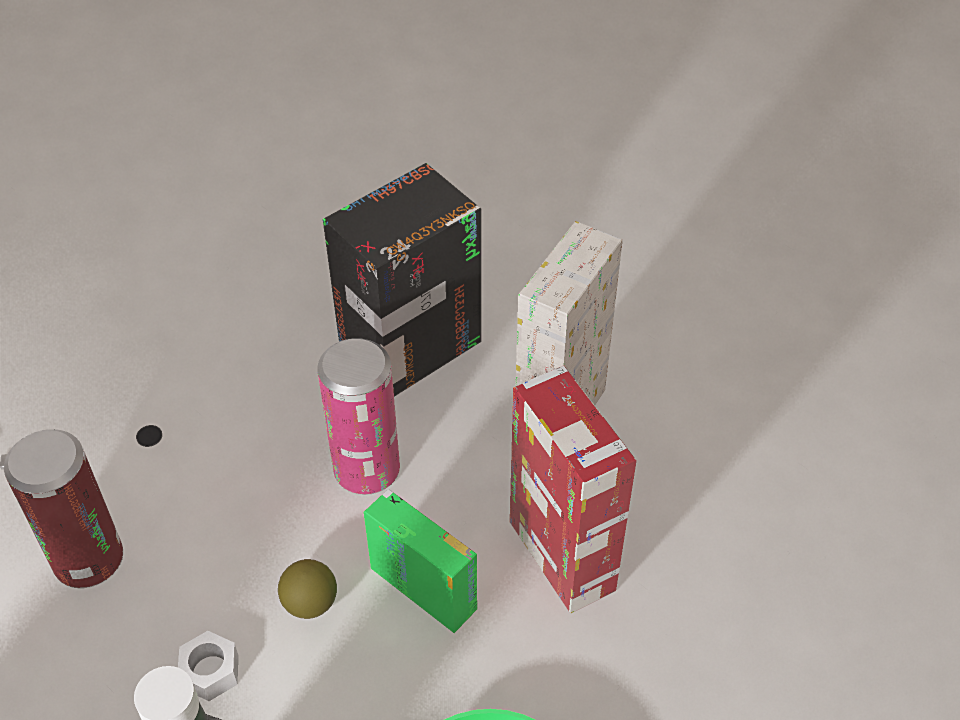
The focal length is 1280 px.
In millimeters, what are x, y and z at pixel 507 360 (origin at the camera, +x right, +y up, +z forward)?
(24, 0, 1094)

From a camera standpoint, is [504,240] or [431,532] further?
[504,240]

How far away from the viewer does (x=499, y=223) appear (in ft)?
3.94

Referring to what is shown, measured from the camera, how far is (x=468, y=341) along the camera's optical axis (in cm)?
109.2

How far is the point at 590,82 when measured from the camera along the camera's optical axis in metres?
1.34

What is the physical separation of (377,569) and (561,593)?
138 millimetres

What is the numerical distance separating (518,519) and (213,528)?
9.28 inches

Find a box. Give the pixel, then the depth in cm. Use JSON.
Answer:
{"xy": [569, 487], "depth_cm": 83.5}

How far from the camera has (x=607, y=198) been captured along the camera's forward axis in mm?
1223

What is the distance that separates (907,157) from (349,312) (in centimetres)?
59.5

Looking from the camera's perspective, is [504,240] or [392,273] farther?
[504,240]

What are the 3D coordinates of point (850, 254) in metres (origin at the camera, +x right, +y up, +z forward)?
(0.340, 0.097, 1.174)

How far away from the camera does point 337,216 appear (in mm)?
979

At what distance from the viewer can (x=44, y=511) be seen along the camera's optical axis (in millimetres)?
869

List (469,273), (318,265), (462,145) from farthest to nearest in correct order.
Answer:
(462,145) → (318,265) → (469,273)

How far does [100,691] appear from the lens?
900 mm

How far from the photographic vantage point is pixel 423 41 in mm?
1382

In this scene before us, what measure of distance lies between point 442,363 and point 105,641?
35.1 centimetres
